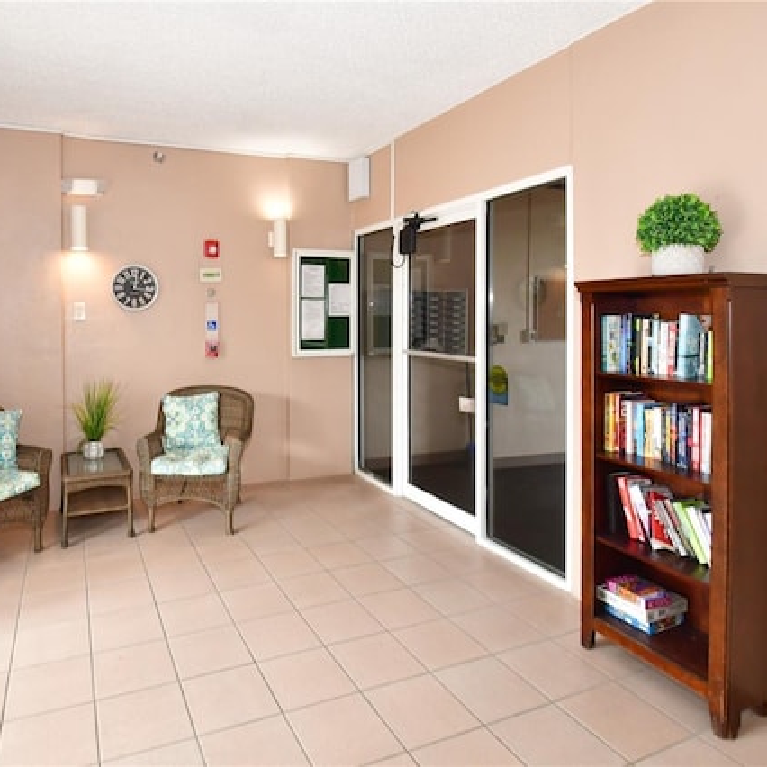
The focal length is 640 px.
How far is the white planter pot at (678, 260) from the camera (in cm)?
242.6
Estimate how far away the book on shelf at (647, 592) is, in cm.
275.4
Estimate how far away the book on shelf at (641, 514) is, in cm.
271.9
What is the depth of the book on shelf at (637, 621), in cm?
271.1
